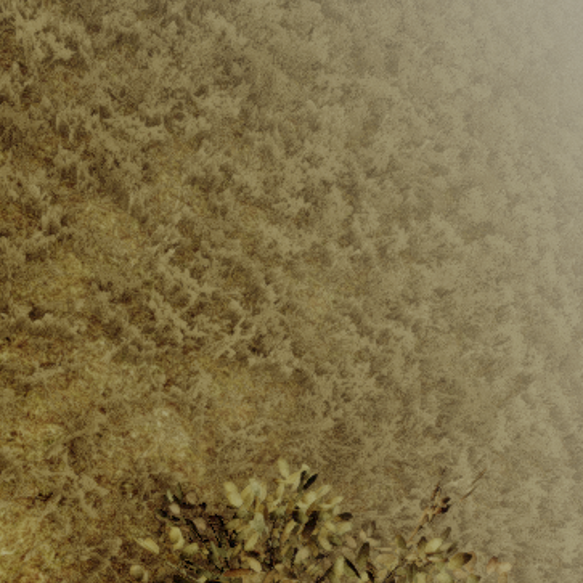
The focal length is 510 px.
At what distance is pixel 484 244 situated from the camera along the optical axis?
8911 millimetres

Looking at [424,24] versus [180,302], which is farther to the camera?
[424,24]

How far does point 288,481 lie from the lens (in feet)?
11.2

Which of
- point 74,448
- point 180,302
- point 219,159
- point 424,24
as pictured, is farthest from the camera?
point 424,24

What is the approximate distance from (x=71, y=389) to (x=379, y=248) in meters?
4.66

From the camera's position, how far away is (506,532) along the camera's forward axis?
19.8ft

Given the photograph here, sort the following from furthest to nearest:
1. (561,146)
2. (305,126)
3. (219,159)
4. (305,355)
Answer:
(561,146), (305,126), (219,159), (305,355)

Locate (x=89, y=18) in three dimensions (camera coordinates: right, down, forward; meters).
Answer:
(-2.33, -3.16, 6.29)

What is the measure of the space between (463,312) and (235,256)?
3556 mm

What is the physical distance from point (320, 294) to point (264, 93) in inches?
117

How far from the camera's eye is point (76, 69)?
6.14 m

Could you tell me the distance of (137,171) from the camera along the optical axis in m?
5.42

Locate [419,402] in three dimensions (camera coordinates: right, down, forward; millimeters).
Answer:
(1576, 1360, 6117)

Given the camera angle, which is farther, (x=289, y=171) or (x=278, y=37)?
(x=278, y=37)

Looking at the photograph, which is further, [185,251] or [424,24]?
[424,24]

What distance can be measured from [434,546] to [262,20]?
7.44 m

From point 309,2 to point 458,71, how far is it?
3976 mm

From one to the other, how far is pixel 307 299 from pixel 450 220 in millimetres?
3592

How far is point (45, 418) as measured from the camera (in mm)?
4388

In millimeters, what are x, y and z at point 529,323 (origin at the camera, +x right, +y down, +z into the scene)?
(4217, 582, 8842)

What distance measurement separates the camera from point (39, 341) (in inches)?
174

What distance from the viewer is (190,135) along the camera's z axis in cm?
636

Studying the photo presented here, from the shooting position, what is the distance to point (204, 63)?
22.7 feet
